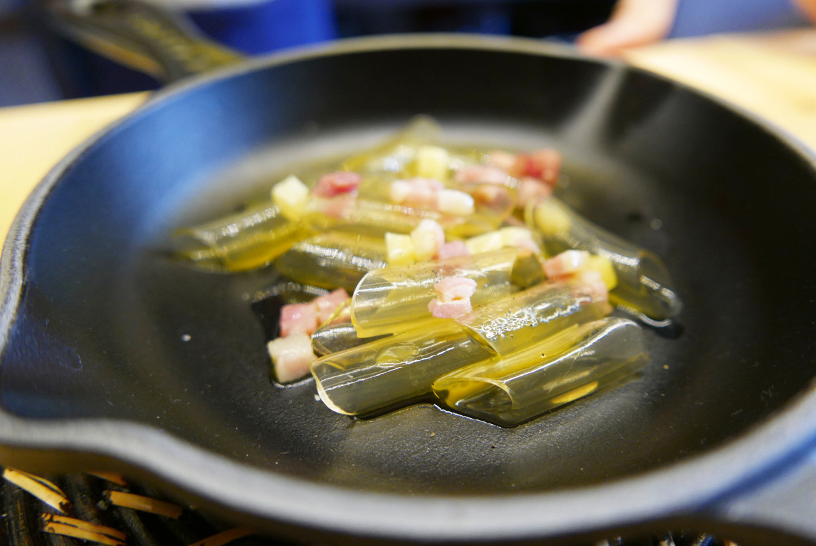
what is distance of the translucent pasta tube at (546, 373) to the camera
Answer:
about 11.4cm
Which is closer: the point at (753, 129), the food pile in pan?
Answer:
the food pile in pan
Taking 38cm as the threshold, is the point at (377, 190) beyond it from the camera? Return a boolean.
Answer:
false
How far off is the point at (625, 293) from whoever took this picture?
Answer:
about 13.8cm
Using depth, how far is the translucent pasta tube at (546, 373) from the food pile in pan at (445, 282)?
Answer:
about 2.7cm
Tell me how far into the scene the point at (222, 267) sits, measured from the camera.
Answer:
about 15.0cm
